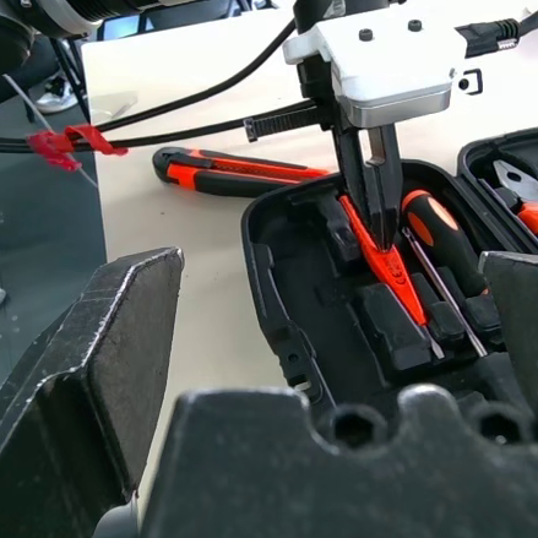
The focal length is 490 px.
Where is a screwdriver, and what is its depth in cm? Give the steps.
Pixel: (438, 231)
Edge pixels: (429, 254), (462, 230)
Size in the image = √((462 − 429)² + (254 − 230)²) = 41 px
Real size ≈ 2.3 cm
Distance from the camera = focal length × real size ÷ size in the image = 490 × 2.3 ÷ 41 = 27.5 cm
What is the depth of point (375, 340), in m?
0.243
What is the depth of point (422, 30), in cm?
17.9
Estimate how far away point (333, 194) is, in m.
0.312
